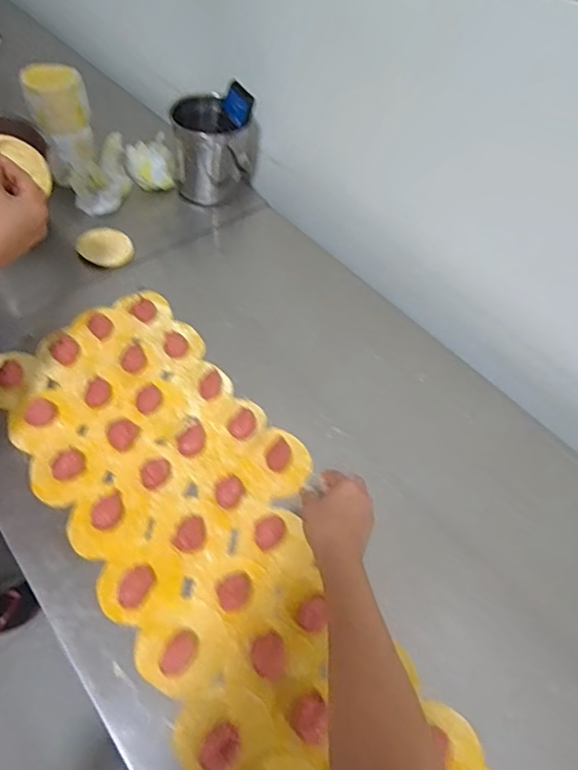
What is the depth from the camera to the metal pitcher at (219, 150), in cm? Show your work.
Edge pixels: (212, 93), (212, 206)
True size across the line of sight: about 19.0 cm
Size in pixels = 206 - 93 = 113 px
Focal length: about 530 px
Depth = focal length * true size / size in pixels = 530 * 19.0 / 113 = 89.1 cm
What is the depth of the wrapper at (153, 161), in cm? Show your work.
Edge pixels: (159, 131), (158, 191)
True size across the line of sight: about 10.4 cm
Size in pixels = sqrt((159 - 158)^2 + (191 - 131)^2) = 60 px
Depth = focal length * true size / size in pixels = 530 * 10.4 / 60 = 91.9 cm
